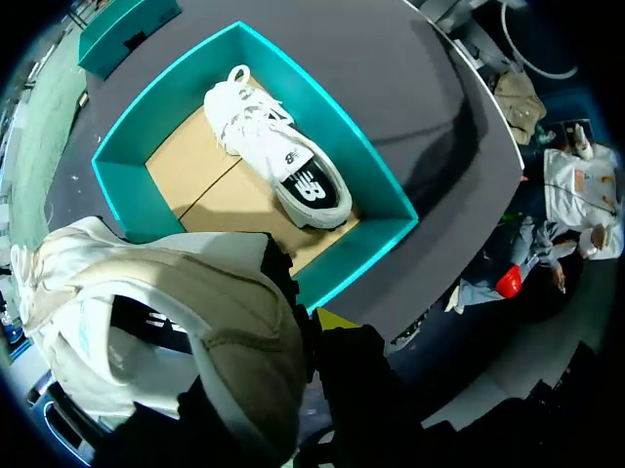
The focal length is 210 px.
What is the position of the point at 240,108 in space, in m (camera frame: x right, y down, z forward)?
(-0.087, -0.167, 0.230)

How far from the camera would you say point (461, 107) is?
1.116 feet

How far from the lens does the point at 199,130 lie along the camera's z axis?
0.304 m

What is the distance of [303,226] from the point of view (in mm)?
337

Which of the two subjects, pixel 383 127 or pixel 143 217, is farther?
pixel 383 127

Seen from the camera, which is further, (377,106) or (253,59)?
(377,106)

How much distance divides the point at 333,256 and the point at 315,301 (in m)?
0.097

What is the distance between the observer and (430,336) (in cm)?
137.9

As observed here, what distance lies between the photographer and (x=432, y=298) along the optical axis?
0.405 m

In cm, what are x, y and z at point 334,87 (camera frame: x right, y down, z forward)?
(5.4, -27.6, 31.7)

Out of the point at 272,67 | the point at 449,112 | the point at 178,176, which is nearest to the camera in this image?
the point at 272,67

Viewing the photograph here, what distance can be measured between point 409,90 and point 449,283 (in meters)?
0.457

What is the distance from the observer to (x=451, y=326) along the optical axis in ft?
4.530

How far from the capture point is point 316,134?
0.935ft

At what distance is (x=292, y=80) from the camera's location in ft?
0.691

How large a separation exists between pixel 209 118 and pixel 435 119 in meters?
0.448

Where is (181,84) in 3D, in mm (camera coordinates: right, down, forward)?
(-188, -226, 208)

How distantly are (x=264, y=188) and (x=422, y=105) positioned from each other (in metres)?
0.382

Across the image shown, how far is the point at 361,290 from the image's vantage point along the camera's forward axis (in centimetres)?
38.1

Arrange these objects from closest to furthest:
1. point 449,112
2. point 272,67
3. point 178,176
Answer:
point 272,67 → point 178,176 → point 449,112

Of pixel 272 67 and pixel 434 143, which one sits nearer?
pixel 272 67

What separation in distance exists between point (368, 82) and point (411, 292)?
450 millimetres

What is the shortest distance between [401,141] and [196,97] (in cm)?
38.9
